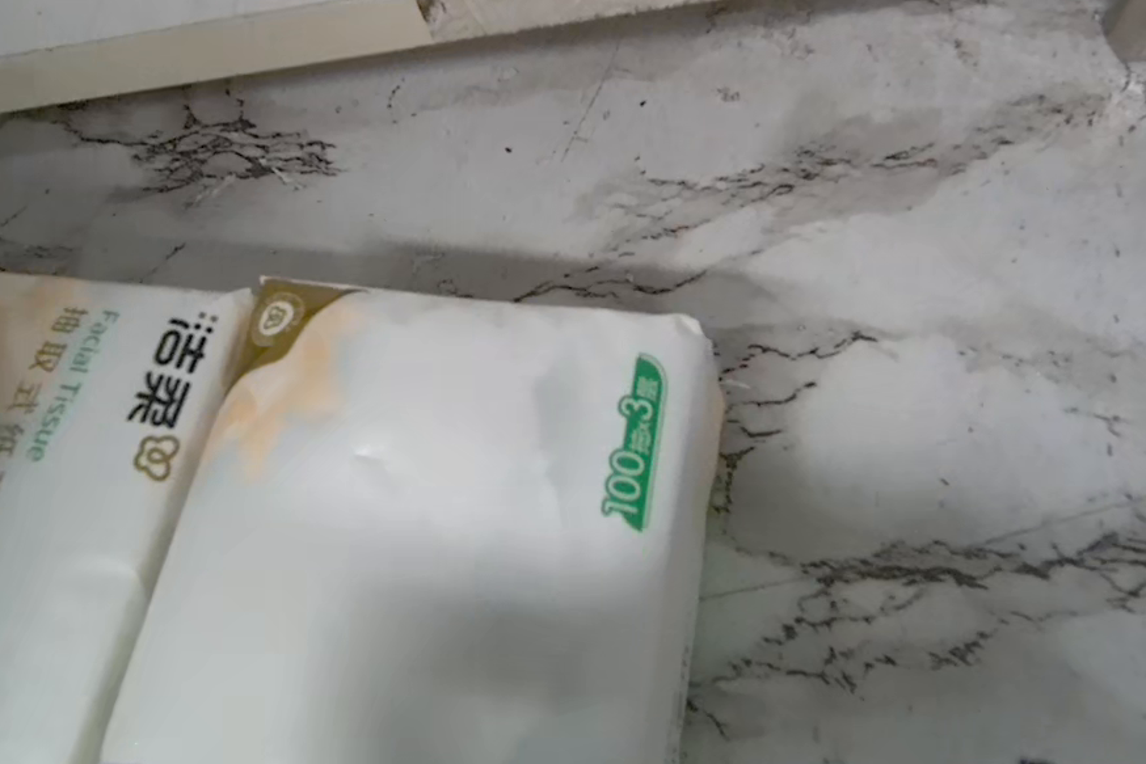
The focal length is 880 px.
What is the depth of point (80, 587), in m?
0.15
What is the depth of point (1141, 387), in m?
0.19
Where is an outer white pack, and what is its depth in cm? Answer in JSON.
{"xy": [404, 696], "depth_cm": 13.0}
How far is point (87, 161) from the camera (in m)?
0.28
